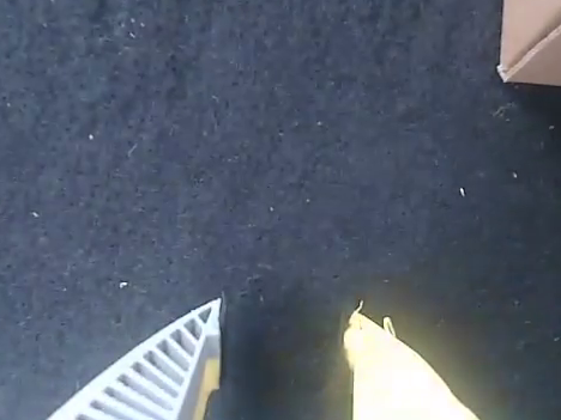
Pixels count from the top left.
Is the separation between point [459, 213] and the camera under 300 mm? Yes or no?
Yes
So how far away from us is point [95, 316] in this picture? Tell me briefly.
Along the camera's viewing axis, point [95, 316] is 139 mm out.
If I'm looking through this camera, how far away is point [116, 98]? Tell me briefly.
Point [116, 98] has a depth from the camera of 145 mm.
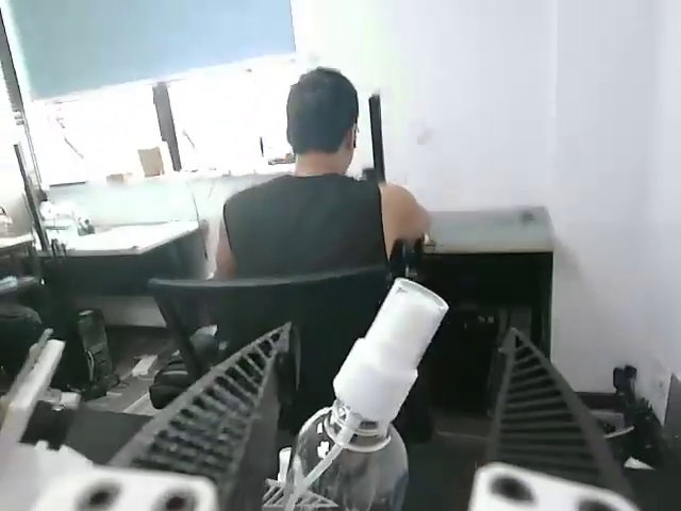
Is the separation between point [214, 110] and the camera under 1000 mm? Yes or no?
No
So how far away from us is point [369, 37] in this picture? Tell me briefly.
Along the camera's viewing axis, point [369, 37] is 1780 mm out.
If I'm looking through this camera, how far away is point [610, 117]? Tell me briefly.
Point [610, 117] has a depth from the camera of 1344 mm.
